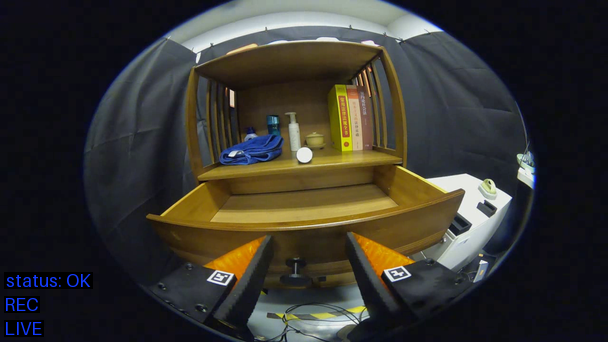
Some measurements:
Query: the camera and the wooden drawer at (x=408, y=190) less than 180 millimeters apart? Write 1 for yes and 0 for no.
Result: 0
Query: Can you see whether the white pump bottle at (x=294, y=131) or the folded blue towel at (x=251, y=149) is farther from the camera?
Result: the white pump bottle
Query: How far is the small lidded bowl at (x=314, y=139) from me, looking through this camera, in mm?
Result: around 589 millimeters
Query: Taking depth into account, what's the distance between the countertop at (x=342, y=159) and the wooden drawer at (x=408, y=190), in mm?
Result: around 184 millimeters
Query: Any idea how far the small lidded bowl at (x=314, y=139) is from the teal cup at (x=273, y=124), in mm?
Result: around 183 millimeters
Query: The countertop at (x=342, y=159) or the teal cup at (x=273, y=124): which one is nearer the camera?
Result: the countertop
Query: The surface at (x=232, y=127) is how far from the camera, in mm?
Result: around 592 millimeters
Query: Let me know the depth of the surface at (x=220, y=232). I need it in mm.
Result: around 142 millimeters
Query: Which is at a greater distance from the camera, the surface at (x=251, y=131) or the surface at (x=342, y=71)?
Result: the surface at (x=251, y=131)
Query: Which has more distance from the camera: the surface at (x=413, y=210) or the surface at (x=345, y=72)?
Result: the surface at (x=345, y=72)
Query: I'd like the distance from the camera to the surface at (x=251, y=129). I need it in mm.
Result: around 611 millimeters
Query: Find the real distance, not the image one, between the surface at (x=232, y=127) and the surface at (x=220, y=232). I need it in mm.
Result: around 599 millimeters
